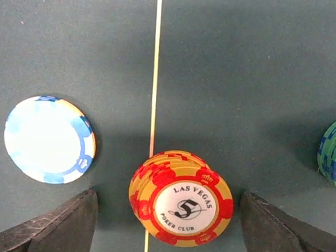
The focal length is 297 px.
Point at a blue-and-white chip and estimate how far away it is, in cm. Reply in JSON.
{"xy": [49, 139], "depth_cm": 13.0}
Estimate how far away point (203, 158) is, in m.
0.14
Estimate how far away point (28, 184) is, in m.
0.15
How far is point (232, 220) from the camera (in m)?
0.15
